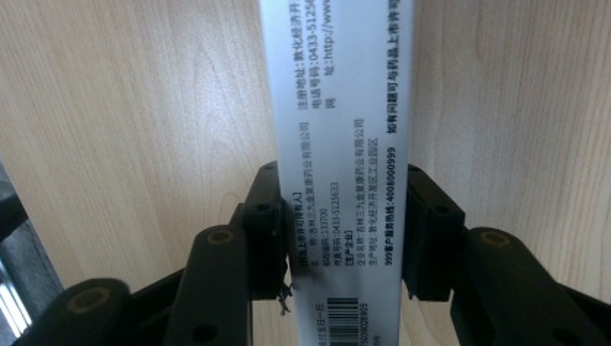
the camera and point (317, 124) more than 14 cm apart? no
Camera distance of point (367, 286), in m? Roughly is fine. 0.09 m
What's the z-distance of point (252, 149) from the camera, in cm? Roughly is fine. 17 cm
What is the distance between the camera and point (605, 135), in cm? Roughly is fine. 16 cm
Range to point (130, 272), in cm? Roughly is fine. 21 cm
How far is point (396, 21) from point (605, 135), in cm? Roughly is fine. 16 cm
